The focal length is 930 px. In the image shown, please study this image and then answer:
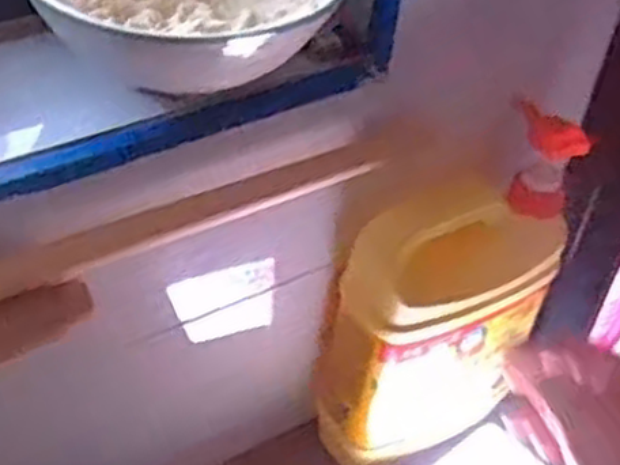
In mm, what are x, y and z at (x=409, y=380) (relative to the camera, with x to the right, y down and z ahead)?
(63, 96, 631)

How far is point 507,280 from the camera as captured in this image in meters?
0.579

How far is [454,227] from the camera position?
56.3 centimetres

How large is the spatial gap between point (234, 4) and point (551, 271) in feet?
0.852

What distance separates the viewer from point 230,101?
0.500 m

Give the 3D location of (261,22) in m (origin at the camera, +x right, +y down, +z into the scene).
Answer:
(-0.024, -0.106, 0.463)

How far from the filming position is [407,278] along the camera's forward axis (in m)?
0.549

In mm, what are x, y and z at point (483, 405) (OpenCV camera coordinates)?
(109, 110, 625)

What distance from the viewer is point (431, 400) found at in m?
0.630

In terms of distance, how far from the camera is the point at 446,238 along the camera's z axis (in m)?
0.560

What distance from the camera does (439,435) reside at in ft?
2.070

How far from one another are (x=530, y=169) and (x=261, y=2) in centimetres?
21.0

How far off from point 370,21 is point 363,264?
0.479 ft

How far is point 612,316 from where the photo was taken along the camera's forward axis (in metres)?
1.470

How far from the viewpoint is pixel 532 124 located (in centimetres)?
58.8
